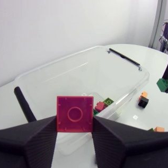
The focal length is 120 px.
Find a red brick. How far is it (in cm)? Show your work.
Position in the image: (75, 113)
Opposite edges: (56, 114), (92, 114)
Span in the image = 92 - 56 = 36 px
True span ≈ 3.2 cm
Distance from the camera = focal length * true span / span in the image = 120 * 3.2 / 36 = 10.7 cm
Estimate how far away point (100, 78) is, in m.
0.41
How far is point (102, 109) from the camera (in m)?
0.36
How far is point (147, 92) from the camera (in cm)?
44.8
